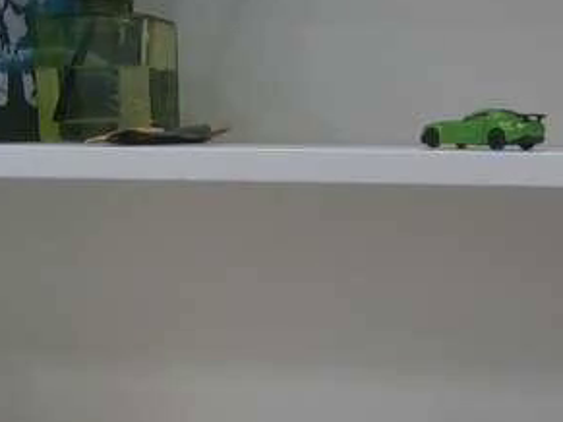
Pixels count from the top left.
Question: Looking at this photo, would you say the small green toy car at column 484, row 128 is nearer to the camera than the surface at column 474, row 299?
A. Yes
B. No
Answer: A

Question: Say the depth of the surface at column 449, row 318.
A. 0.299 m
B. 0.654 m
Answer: B

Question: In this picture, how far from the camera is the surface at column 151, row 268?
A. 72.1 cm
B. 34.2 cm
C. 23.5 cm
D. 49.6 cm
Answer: A

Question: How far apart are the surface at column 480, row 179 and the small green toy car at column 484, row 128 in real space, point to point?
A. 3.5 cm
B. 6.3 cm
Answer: B

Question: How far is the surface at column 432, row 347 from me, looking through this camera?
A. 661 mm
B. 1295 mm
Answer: A

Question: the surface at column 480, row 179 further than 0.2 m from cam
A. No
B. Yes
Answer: B

